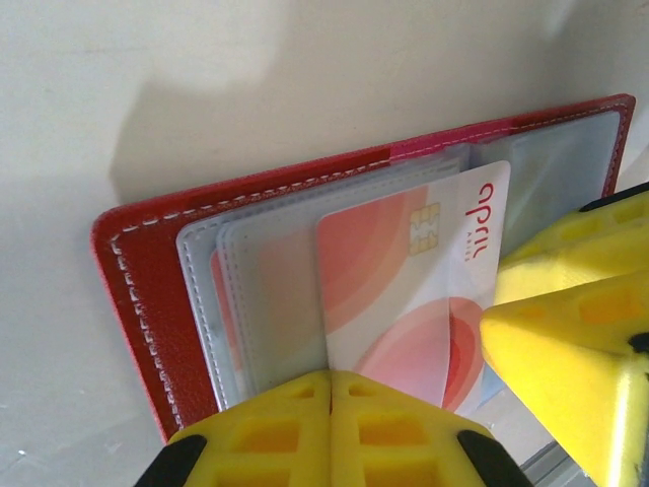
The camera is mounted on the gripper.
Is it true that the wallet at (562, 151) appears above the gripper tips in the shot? Yes.
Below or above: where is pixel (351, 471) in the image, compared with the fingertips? In the image, pixel (351, 471) is below the fingertips.
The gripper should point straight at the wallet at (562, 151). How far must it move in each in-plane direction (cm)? In the wrist camera view, aligning the jaws with the wallet at (562, 151) takes a move of 6.8 cm right and 4.6 cm up.
